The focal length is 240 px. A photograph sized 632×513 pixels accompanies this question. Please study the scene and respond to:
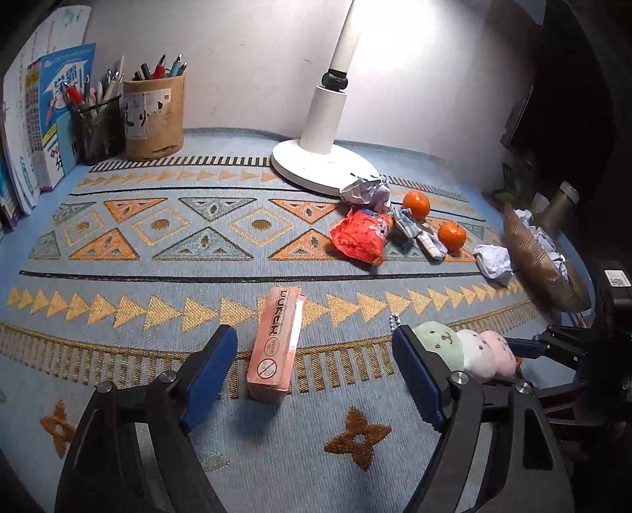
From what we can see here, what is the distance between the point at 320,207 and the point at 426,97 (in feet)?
1.130

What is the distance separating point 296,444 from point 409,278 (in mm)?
181

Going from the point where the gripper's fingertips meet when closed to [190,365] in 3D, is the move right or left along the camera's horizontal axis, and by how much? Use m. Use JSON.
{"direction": "left", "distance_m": 0.046}

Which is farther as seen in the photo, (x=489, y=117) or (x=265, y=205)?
(x=489, y=117)

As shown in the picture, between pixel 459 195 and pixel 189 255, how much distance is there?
0.523 metres

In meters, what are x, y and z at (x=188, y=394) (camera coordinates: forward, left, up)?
(0.063, 0.041, -0.043)

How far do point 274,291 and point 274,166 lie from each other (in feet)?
0.737

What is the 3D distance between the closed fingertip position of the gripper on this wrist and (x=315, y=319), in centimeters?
4.3

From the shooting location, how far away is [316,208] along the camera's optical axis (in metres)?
0.268

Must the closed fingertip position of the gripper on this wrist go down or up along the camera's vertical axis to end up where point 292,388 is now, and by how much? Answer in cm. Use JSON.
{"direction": "down", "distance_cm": 4.2}

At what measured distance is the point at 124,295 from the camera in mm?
141

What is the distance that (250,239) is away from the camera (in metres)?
0.212

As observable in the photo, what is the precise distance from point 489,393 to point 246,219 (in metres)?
0.230

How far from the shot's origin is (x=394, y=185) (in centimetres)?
37.1

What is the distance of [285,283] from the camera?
0.619 ft

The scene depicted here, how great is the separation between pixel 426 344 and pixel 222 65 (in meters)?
0.441

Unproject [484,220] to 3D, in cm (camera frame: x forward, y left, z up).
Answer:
(40.4, -35.4, 8.8)

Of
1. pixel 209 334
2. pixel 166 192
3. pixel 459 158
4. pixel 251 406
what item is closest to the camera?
pixel 251 406

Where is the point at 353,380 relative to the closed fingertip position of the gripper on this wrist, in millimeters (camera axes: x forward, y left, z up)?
(17, -27, -44)

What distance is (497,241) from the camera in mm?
358

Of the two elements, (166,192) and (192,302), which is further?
(166,192)

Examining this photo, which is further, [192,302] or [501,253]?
[501,253]

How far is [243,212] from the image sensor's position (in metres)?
0.235

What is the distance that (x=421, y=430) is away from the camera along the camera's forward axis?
5.00 inches

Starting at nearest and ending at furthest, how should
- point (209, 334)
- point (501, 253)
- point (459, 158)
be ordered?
point (209, 334), point (501, 253), point (459, 158)

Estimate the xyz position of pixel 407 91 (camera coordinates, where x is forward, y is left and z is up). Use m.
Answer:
(0.342, -0.176, 0.319)

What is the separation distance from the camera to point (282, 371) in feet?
0.321
